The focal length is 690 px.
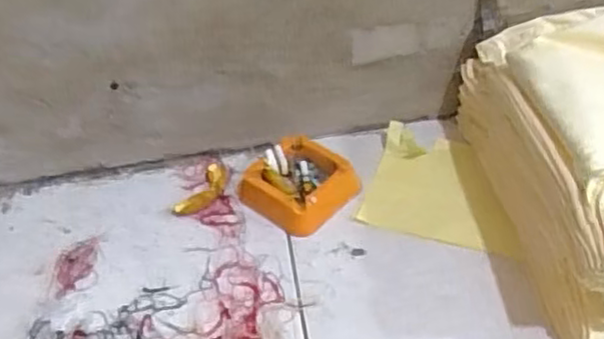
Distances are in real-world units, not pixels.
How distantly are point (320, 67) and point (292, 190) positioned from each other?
0.149 metres

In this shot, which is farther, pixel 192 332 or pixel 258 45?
pixel 258 45

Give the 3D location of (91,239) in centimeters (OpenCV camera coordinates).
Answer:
(-23.5, 7.8, 76.6)

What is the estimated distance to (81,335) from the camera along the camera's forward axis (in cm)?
67.1

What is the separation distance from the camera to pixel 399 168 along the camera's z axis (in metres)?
0.815

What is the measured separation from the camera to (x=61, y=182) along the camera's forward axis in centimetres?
83.7

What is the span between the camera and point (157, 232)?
77.2cm

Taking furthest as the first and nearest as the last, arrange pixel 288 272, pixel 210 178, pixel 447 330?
1. pixel 210 178
2. pixel 288 272
3. pixel 447 330

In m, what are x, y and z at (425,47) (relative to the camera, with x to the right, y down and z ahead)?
(0.141, -0.140, 0.790)

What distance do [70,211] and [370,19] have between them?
0.408m

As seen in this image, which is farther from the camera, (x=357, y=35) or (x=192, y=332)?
(x=357, y=35)

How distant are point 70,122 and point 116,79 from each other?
8.1 cm

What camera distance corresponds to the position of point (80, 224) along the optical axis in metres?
0.786

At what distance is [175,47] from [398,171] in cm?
29.1

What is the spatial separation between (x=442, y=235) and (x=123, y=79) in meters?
0.391

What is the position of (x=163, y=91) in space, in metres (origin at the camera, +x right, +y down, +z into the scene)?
(-0.159, -0.090, 0.792)

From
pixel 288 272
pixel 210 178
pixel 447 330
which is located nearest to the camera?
pixel 447 330

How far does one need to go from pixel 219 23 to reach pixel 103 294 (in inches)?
12.27

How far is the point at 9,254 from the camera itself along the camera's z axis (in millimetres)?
761

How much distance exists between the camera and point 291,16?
741mm

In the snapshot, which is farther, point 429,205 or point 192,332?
point 429,205

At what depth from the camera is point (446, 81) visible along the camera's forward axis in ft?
2.695

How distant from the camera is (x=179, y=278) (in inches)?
28.55
